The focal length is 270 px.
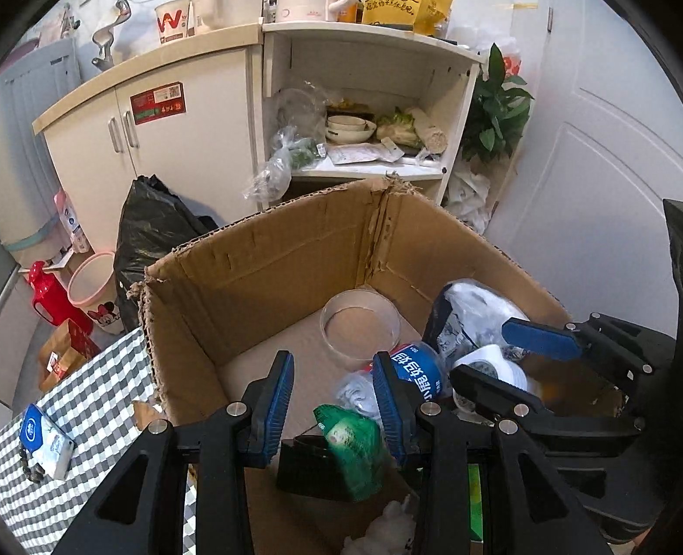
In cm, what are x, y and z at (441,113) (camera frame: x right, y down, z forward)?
(29.0, -47.5, 63.4)

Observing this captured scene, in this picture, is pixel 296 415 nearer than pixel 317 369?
Yes

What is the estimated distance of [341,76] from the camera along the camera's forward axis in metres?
0.71

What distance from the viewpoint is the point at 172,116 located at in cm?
42.4

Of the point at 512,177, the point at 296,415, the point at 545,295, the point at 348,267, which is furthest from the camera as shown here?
the point at 512,177

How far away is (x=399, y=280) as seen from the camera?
0.931ft

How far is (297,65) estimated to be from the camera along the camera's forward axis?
670 millimetres

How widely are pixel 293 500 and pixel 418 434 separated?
175 millimetres

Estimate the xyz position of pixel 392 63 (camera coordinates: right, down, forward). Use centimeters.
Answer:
(17.7, -71.9, 67.7)

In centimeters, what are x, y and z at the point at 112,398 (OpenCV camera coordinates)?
(-20.8, 10.7, 15.8)

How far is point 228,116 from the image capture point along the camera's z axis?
0.46 metres

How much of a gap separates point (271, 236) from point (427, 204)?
0.422 feet

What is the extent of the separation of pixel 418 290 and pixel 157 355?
23.6cm

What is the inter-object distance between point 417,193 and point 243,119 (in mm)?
449

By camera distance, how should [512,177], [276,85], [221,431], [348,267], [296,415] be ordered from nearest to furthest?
[221,431] < [296,415] < [348,267] < [276,85] < [512,177]

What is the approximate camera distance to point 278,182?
528 mm

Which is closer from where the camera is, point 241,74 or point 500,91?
point 241,74

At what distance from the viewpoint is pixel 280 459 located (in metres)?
0.17

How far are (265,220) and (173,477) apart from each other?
6.28 inches

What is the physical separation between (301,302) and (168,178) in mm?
549

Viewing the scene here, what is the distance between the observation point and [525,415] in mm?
78

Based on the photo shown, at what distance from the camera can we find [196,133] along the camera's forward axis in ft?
1.54

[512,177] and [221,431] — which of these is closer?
[221,431]
